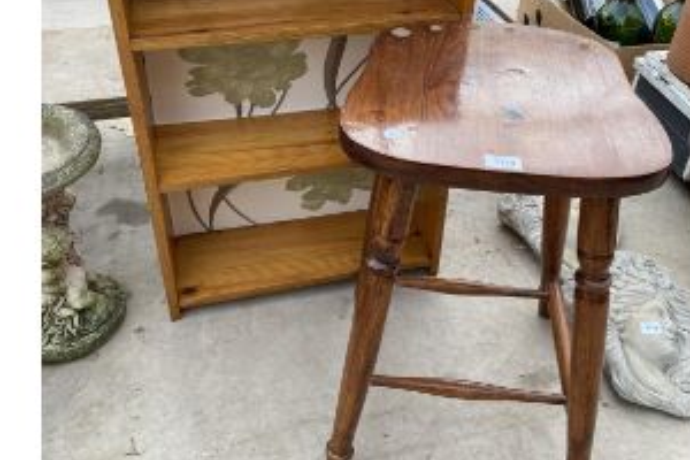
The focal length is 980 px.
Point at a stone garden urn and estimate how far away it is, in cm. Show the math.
Position in the image: (60, 261)
Opposite edges: (60, 106), (77, 357)
Size in pixels = √((77 - 60)² + (357 - 106)²) = 252 px
True size ≈ 41.5 cm
Distance = focal length × true size / size in pixels = 980 × 41.5 / 252 = 161.4 cm
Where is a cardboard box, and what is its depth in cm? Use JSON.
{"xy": [564, 19], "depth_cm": 224.1}
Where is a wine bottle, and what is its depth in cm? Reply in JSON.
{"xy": [624, 14], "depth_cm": 229.5}
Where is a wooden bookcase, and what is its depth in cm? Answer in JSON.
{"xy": [270, 24], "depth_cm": 142.7}
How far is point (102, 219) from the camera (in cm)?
193.5
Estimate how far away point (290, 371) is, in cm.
161.2
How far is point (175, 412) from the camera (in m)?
1.54
